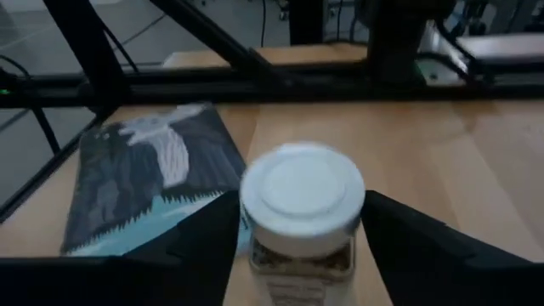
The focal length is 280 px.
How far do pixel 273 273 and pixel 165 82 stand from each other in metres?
0.37

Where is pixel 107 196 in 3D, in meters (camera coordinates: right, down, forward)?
(-0.146, 0.038, 0.240)

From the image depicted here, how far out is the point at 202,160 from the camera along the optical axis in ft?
0.88

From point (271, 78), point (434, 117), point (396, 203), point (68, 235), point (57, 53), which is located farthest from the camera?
point (57, 53)

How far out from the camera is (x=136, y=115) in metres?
0.36

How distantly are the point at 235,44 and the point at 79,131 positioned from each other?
0.813ft

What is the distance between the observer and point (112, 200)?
0.777ft

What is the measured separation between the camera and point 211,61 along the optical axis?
1.509 feet

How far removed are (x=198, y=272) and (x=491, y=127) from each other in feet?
1.04

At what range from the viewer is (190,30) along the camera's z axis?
0.31 m

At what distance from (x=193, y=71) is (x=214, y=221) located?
0.37 metres

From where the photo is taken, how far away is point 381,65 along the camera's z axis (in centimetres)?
30.4

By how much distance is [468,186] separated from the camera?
220 millimetres

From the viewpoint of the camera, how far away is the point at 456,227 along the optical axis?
0.19 meters

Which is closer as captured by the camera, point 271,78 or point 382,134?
point 382,134

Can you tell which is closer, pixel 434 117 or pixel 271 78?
pixel 434 117

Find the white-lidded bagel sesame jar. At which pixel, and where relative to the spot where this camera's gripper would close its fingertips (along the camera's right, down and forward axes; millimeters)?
(303, 223), offset (-2, 3, -24)

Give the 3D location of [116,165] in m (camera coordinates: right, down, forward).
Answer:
(-0.157, 0.012, 0.274)
